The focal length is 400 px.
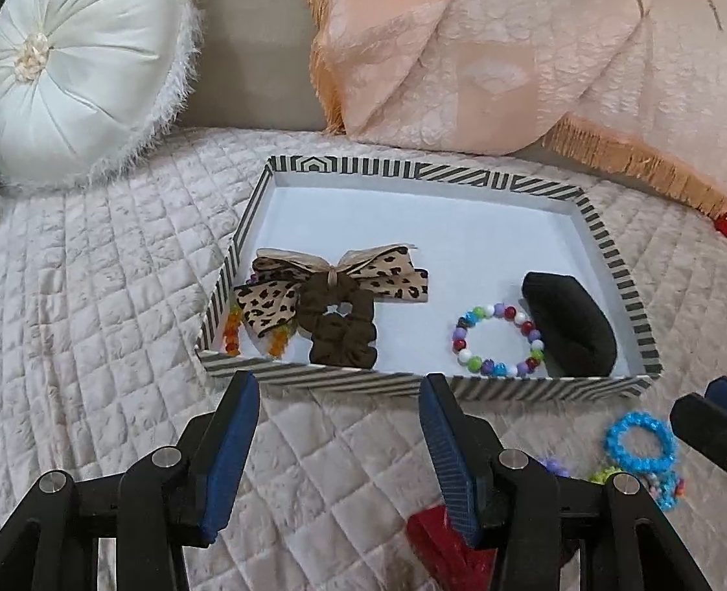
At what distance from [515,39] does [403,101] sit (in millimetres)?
158

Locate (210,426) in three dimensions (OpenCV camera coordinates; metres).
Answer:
(-0.036, 0.031, 0.087)

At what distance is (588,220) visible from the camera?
0.354 metres

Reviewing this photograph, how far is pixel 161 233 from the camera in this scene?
349mm

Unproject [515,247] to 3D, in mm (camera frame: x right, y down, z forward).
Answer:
(141, -44, 351)

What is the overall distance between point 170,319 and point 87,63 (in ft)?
1.068

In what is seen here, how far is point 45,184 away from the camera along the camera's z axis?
1.228ft

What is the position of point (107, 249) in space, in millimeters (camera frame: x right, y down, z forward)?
(-249, -45, 331)

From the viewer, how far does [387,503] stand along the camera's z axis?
208 millimetres

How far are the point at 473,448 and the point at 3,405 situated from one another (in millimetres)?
338

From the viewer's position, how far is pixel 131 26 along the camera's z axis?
1.035 feet

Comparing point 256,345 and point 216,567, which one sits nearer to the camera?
point 216,567

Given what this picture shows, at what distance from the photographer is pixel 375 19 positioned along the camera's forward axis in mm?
357

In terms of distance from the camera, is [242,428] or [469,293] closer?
[242,428]

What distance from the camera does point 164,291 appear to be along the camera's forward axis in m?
0.304

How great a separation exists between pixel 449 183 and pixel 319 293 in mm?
191

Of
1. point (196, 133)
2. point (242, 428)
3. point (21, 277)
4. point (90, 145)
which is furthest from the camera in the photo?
point (196, 133)

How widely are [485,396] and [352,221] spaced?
0.195 m

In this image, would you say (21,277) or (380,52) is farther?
(380,52)

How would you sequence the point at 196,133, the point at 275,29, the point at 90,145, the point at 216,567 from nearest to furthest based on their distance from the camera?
the point at 216,567 → the point at 90,145 → the point at 275,29 → the point at 196,133

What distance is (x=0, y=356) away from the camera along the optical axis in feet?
0.782

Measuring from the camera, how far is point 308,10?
15.92 inches

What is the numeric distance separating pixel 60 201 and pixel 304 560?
1.557 ft
